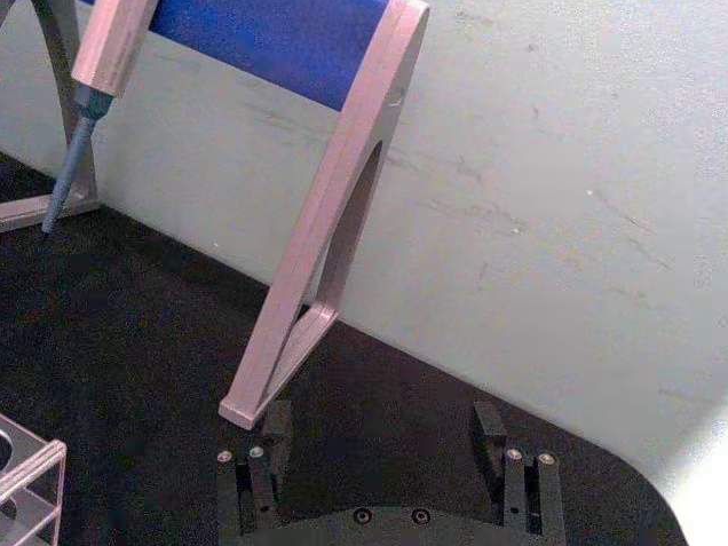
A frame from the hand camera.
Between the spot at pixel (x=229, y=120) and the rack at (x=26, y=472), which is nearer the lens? The rack at (x=26, y=472).
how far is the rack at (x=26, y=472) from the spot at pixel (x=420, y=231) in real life About 31.8 cm.
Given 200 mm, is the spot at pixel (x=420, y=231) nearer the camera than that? no
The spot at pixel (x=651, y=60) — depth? Roughly 31.7 cm.
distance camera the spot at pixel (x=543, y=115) Its depth is about 34.6 cm.
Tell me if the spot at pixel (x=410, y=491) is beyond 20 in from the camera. no
